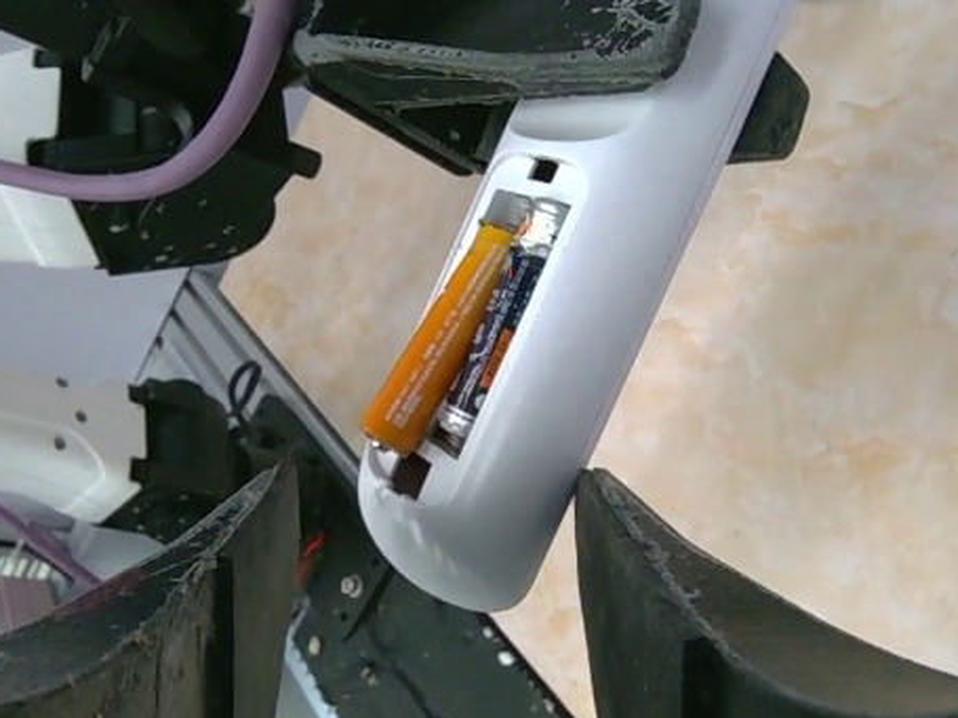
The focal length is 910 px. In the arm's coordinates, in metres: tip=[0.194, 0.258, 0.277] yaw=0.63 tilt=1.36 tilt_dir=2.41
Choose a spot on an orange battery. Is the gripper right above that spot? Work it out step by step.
Orange battery: at (401, 415)
Where the gripper would land: (436, 485)
Error right in the picture ~ -0.004 m
Error up in the picture ~ 0.012 m
Picture right, in the arm's axes = (cos(yaw), sin(yaw)) = (cos(0.63), sin(0.63)) = (0.808, 0.589)
Picture up, in the arm's axes = (-sin(yaw), cos(yaw)) = (-0.589, 0.808)
Move = error right * picture right + error up * picture up = -0.004 * (0.808, 0.589) + 0.012 * (-0.589, 0.808) = (-0.010, 0.007) m
Goal = tip + move = (0.194, 0.258) + (-0.010, 0.007) = (0.184, 0.265) m
Length of the move = sqrt((-0.010)**2 + 0.007**2) = 0.012 m
Lined up (within 0.02 m)? 0.012 < 0.02, so yes
